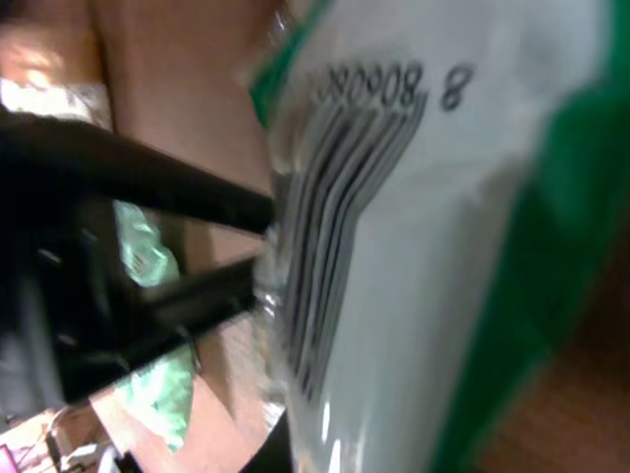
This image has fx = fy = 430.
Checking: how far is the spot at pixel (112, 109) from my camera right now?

~263 millimetres

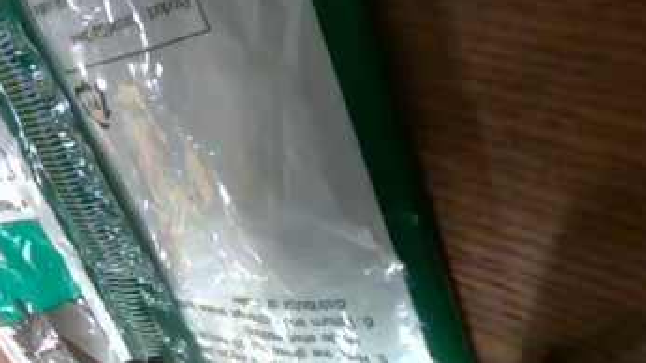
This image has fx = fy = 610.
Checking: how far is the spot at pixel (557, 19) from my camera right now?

~69 millimetres

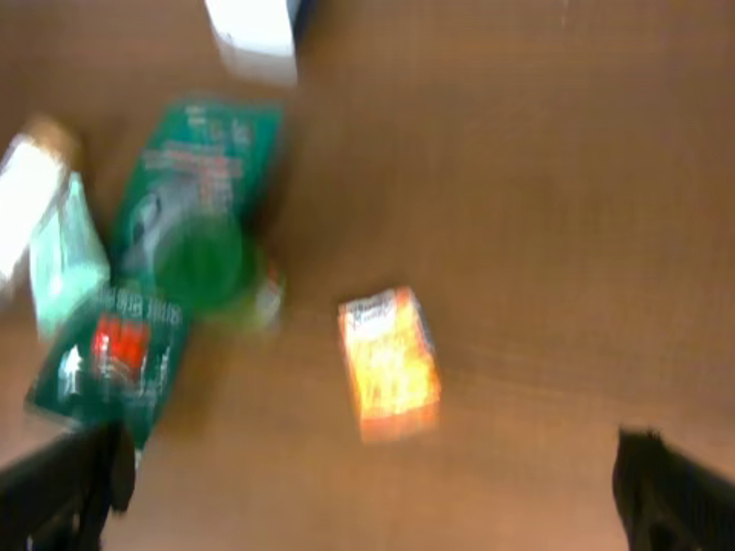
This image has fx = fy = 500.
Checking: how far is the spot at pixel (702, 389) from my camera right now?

~316 millimetres

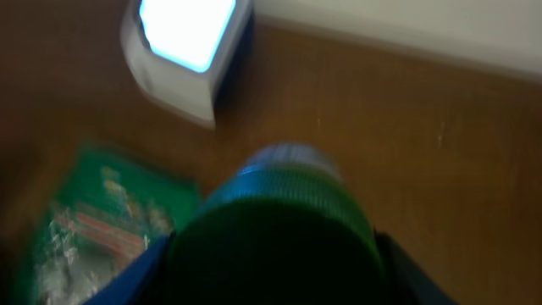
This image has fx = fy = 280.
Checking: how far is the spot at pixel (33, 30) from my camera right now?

~319 millimetres

